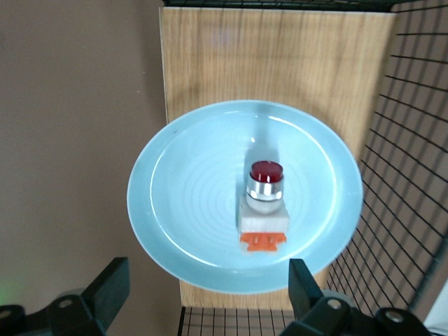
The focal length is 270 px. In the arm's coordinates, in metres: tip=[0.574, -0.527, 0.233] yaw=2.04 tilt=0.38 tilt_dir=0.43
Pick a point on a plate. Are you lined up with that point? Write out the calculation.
Plate: pixel (190, 203)
Going straight down, the gripper lands at: (215, 200)
Error right in the picture ≈ -0.022 m
Error up in the picture ≈ -0.002 m
Picture right, in the arm's axes = (cos(yaw), sin(yaw)) = (cos(2.04), sin(2.04)) = (-0.452, 0.892)
Picture up, in the arm's axes = (-sin(yaw), cos(yaw)) = (-0.892, -0.452)
Move = error right × picture right + error up × picture up = -0.022 × (-0.452, 0.892) + (-0.002) × (-0.892, -0.452) = (0.012, -0.019) m
New position = tip + move = (0.574, -0.527) + (0.012, -0.019) = (0.586, -0.546) m
Distance to move = √(0.012² + (-0.019)²) = 0.022 m
Lined up (within 0.02 m)? 0.022 ≥ 0.02, so no
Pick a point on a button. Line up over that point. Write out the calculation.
Button: pixel (264, 203)
Going straight down, the gripper lands at: (215, 200)
Error right in the picture ≈ 0.039 m
Error up in the picture ≈ 0.016 m
Picture right, in the arm's axes = (cos(yaw), sin(yaw)) = (cos(2.04), sin(2.04)) = (-0.452, 0.892)
Picture up, in the arm's axes = (-sin(yaw), cos(yaw)) = (-0.892, -0.452)
Move = error right × picture right + error up × picture up = 0.039 × (-0.452, 0.892) + 0.016 × (-0.892, -0.452) = (-0.032, 0.028) m
New position = tip + move = (0.574, -0.527) + (-0.032, 0.028) = (0.542, -0.499) m
Distance to move = √((-0.032)² + 0.028²) = 0.043 m
Already lined up (within 0.02 m)? 0.043 ≥ 0.02, so no
